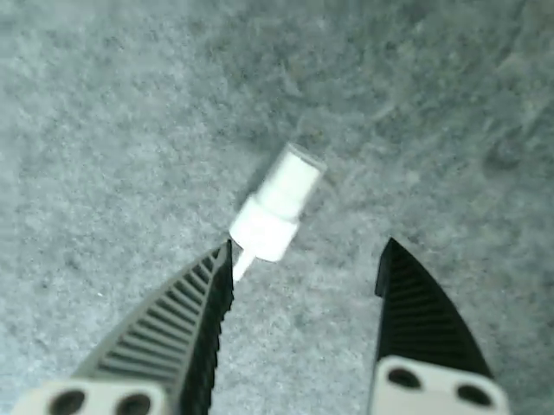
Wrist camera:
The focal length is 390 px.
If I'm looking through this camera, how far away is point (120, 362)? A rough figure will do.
3 in
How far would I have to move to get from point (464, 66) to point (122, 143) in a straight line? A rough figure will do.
5 in
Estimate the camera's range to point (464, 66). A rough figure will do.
5 in
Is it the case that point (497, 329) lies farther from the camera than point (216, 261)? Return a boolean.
true
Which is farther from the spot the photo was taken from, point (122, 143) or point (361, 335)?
point (361, 335)
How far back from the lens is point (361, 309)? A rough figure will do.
7 in
